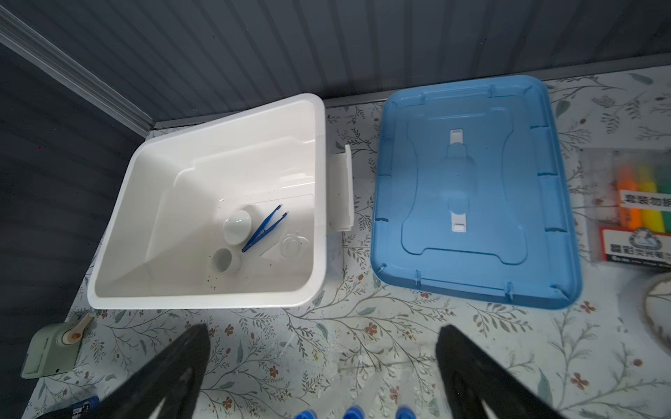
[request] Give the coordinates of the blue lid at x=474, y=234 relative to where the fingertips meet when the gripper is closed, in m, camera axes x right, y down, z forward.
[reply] (0.214, -0.010, 0.236)
